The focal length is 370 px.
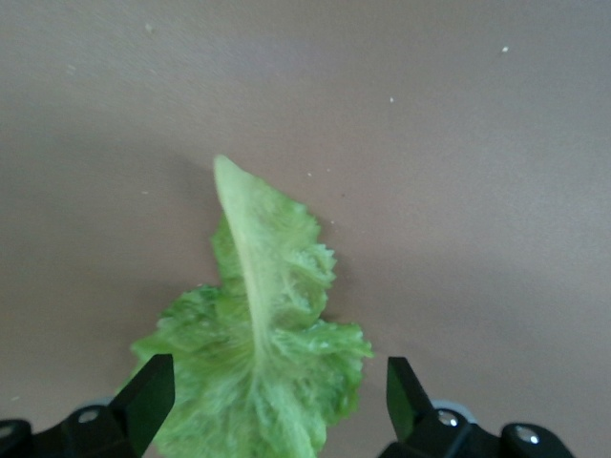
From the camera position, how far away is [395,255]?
18.3 cm

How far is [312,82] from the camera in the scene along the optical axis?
16.9cm

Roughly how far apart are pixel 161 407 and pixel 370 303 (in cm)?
10.4

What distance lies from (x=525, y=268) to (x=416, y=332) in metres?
0.06

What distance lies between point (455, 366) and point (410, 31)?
16.7 centimetres

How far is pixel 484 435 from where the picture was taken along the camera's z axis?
0.342 ft

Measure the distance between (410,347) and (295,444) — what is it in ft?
0.24

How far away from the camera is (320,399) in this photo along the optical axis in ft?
0.62

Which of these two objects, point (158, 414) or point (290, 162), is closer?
point (158, 414)

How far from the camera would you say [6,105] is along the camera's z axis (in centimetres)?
17.0

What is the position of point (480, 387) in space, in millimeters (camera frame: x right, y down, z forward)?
(92, 84, 195)

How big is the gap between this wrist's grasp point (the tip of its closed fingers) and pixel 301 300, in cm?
3.0

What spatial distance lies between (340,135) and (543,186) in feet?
0.34

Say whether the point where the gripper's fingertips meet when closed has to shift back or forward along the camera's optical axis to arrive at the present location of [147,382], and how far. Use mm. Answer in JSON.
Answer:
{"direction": "back", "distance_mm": 37}

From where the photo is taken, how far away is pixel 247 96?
17.0cm

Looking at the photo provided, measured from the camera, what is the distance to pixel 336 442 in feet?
0.66

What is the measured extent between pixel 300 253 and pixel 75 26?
0.14 m

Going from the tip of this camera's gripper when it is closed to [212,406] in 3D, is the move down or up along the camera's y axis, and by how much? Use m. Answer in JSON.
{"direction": "down", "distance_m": 0.023}

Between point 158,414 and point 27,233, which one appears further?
point 27,233

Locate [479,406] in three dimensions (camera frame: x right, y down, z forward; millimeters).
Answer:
(92, 95, 197)

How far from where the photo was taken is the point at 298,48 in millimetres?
167

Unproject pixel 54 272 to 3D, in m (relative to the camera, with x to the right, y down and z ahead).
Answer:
(-0.127, 0.021, 0.183)

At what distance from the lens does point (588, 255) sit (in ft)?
0.60

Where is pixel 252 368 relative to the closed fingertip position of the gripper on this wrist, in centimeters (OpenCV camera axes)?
(-1.4, 0.3, 0.3)
